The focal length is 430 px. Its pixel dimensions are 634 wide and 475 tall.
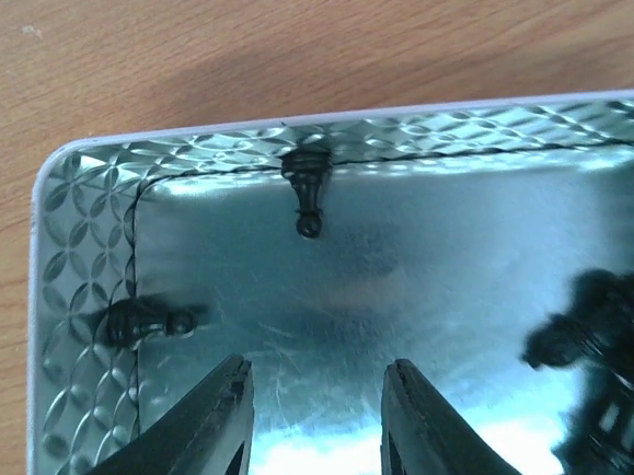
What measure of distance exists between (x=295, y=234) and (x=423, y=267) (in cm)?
4.2

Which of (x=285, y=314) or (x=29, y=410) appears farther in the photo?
(x=285, y=314)

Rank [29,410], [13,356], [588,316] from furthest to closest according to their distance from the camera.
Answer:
[13,356] → [588,316] → [29,410]

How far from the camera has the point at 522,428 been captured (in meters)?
0.129

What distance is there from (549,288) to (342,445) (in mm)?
80

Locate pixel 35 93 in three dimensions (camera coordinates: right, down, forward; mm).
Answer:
(-102, -52, 153)

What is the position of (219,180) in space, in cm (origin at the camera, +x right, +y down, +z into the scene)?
(-3.2, -1.9, 14.2)

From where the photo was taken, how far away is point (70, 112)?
0.151 m

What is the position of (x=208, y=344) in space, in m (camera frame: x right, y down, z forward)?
(-0.035, 0.035, 0.140)

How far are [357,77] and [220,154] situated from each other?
0.055 meters

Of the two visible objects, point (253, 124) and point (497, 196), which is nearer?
point (253, 124)

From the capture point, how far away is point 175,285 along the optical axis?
14.2cm

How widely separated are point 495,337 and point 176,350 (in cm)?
10.1

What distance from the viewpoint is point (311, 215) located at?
127 mm

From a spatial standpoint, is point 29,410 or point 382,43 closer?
point 29,410

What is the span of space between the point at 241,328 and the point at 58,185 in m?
0.068

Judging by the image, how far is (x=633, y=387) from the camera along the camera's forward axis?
4.47 inches

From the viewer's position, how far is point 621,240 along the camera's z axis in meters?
0.128

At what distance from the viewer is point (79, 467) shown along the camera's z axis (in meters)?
0.109

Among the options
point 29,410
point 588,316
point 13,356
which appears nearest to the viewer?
point 29,410

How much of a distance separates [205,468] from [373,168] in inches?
3.88

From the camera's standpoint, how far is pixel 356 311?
0.446 feet

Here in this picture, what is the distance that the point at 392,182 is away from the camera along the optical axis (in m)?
0.137
